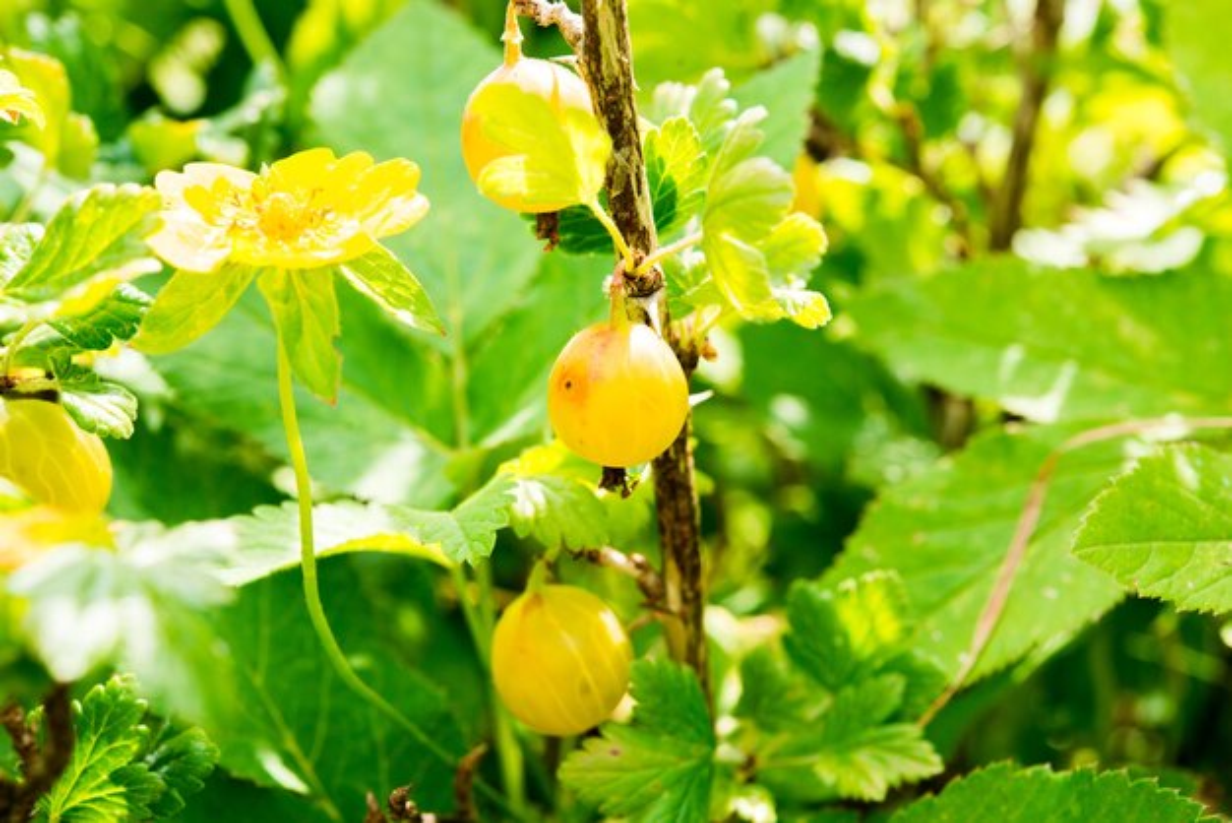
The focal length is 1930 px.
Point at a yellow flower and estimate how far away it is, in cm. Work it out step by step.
Position in the image: (284, 211)
Edge pixels: (150, 237), (426, 197)
Apparent size = √((426 - 150)² + (237 - 197)²) = 279 px
Actual size ≈ 3.0 cm
Depth = focal length · actual size / apparent size = 1930 · 3.0 / 279 = 20.8 cm
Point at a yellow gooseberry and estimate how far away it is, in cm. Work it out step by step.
Position in the image: (559, 660)
Edge pixels: (546, 585), (573, 733)
Apparent size = √((573 - 546)² + (733 - 585)²) = 150 px
Actual size ≈ 1.8 cm
Depth = focal length · actual size / apparent size = 1930 · 1.8 / 150 = 23.2 cm
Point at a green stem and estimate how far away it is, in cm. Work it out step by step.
Position in the image: (313, 579)
Edge pixels: (278, 343), (514, 816)
Apparent size = √((514 - 278)² + (816 - 343)²) = 529 px
Actual size ≈ 5.9 cm
Depth = focal length · actual size / apparent size = 1930 · 5.9 / 529 = 21.5 cm
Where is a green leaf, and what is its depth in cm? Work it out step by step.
Position in the image: (977, 538)
Edge pixels: (827, 577), (1134, 443)
Apparent size = √((1134 - 827)² + (577 - 443)²) = 335 px
Actual size ≈ 4.9 cm
Depth = focal length · actual size / apparent size = 1930 · 4.9 / 335 = 28.2 cm
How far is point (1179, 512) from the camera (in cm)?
22.5
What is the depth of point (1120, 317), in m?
0.302
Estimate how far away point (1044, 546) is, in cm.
27.6
